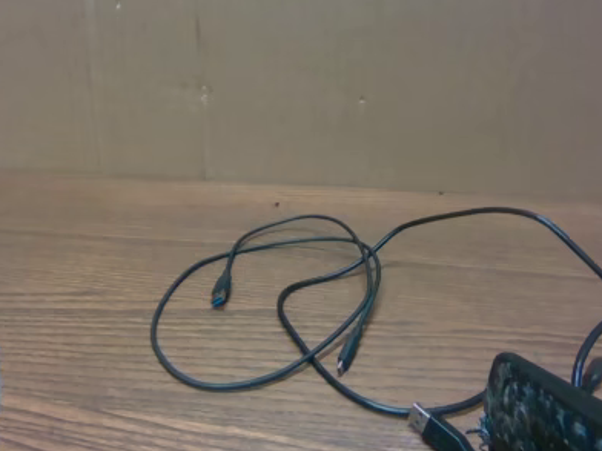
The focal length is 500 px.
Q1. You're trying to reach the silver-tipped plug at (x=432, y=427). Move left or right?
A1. right

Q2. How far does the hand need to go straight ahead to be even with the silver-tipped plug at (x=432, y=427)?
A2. 0.138 metres

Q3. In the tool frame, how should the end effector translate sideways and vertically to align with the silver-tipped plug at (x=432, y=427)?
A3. right 0.109 metres, then down 0.176 metres

